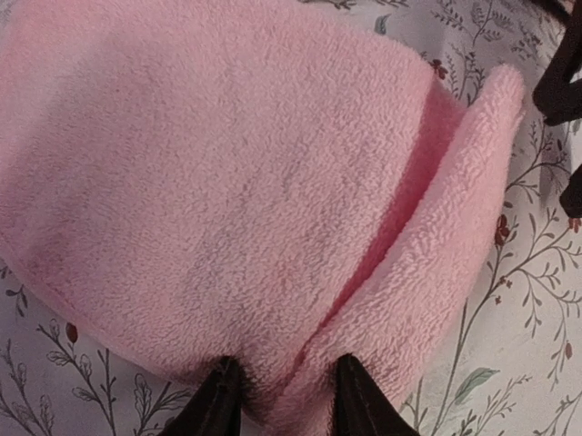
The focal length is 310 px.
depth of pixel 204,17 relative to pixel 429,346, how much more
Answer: 2.2 centimeters
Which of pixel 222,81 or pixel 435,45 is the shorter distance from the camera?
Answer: pixel 222,81
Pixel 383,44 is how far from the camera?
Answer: 12.3 centimeters
